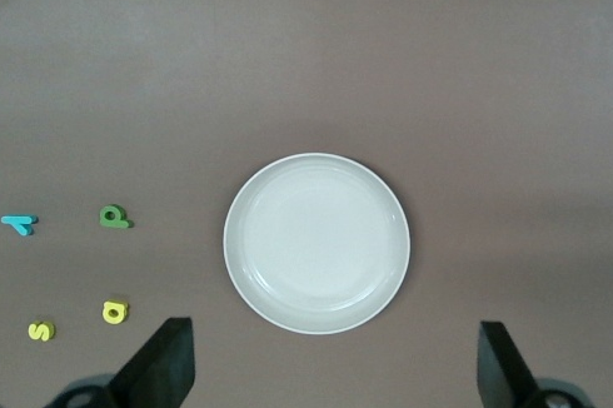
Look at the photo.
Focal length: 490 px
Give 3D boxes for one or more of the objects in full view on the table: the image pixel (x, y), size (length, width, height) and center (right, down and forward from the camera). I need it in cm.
white plate: [317, 243], [19.4, 19.3, 1.9], [1.3, 4.3, 53.8] cm

